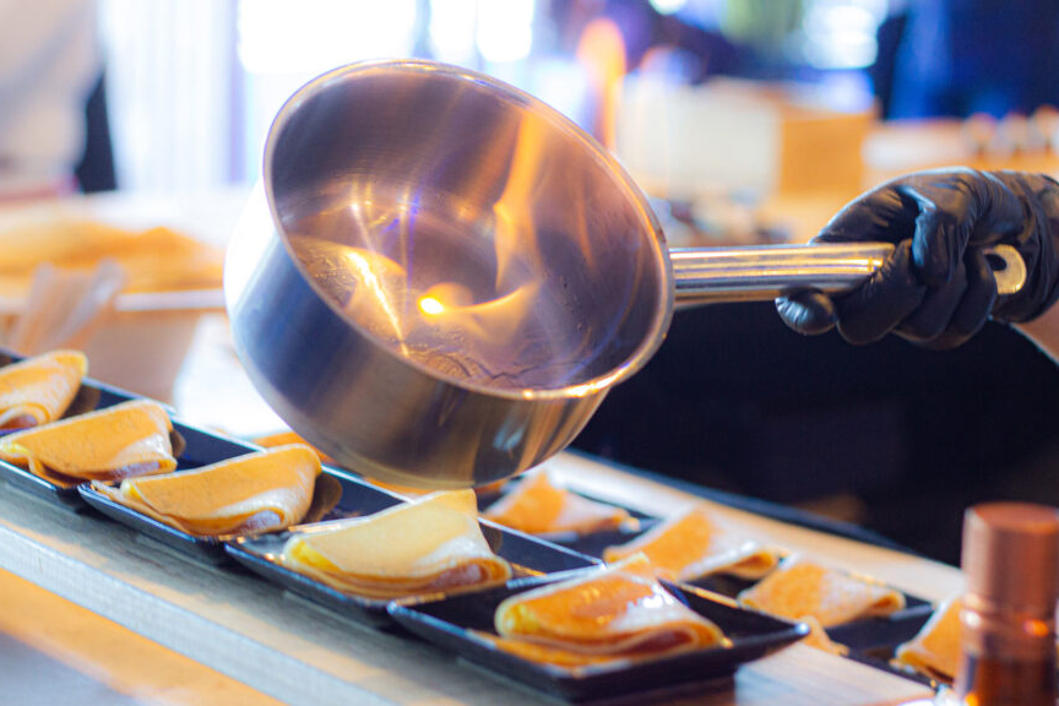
Measured end to end, the stainless steel saucepan at (463, 273) is approximately 31.3 cm.
As for the bottle cap at (1015, 554) and the crepe at (400, 550), the farther away is the crepe.
The physical width of the stainless steel saucepan at (463, 273) comes out to 16.3 cm.
Relative to the camera, the stainless steel saucepan at (463, 273) sits at a depth of 82.2 cm.
